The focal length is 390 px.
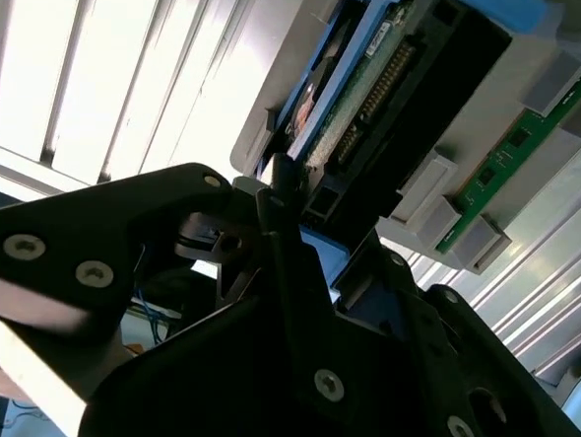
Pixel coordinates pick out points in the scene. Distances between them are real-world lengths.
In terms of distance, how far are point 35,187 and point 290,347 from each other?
0.921 ft

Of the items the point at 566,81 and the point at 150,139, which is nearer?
the point at 566,81

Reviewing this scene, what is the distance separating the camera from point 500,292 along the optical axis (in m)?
0.334

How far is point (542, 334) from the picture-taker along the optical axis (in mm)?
363

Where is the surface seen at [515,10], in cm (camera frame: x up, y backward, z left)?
(4.2, -7.9, -4.5)

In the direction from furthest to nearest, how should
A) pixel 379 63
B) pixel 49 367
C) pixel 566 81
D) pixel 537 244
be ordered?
pixel 537 244, pixel 566 81, pixel 379 63, pixel 49 367

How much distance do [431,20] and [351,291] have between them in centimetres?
7.7

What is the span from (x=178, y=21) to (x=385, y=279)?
19.7 cm

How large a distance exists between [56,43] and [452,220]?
0.272m

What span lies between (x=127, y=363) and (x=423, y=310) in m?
0.068

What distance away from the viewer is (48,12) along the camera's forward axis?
219mm

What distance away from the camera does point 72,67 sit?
235 millimetres

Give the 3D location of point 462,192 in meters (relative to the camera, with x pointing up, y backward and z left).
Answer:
(0.018, -0.272, -0.119)

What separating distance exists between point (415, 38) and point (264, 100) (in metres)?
0.164

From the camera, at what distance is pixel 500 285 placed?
1.084ft

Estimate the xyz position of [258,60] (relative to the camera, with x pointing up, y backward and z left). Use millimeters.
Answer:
(95, -236, 19)

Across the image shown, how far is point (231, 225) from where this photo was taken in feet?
0.346

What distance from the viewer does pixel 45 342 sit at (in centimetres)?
6.4

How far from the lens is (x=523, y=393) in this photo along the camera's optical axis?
8.9 centimetres

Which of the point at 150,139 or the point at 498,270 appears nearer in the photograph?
the point at 150,139

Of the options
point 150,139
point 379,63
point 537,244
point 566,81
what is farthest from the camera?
point 537,244

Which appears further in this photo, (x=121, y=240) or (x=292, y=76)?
(x=292, y=76)

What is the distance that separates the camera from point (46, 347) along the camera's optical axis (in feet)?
0.207
